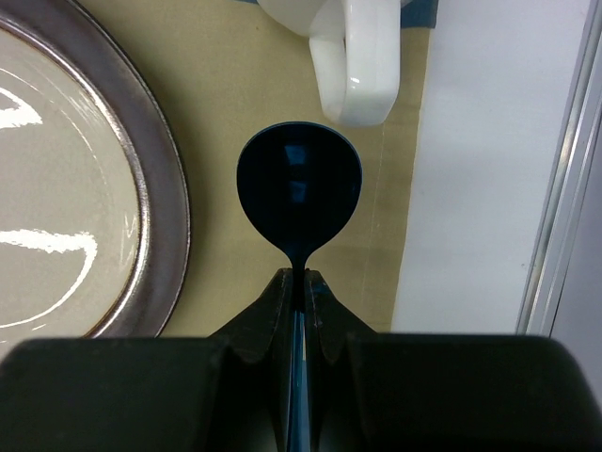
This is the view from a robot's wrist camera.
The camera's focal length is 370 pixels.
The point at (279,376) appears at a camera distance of 0.072 metres.
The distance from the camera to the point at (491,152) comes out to 0.212 metres.
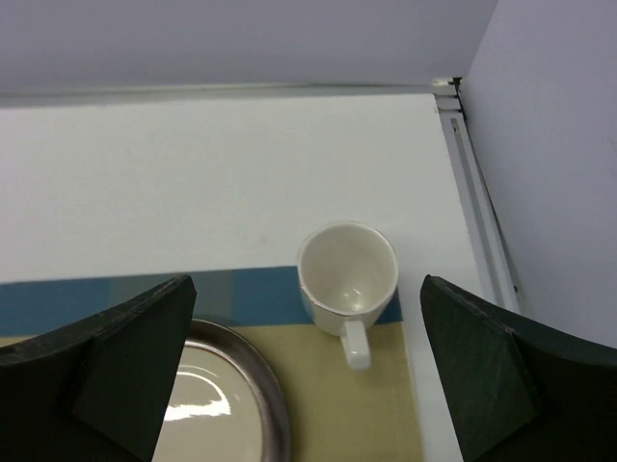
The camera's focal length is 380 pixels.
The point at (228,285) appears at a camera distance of 0.418 metres.
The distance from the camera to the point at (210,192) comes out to 0.483 metres.
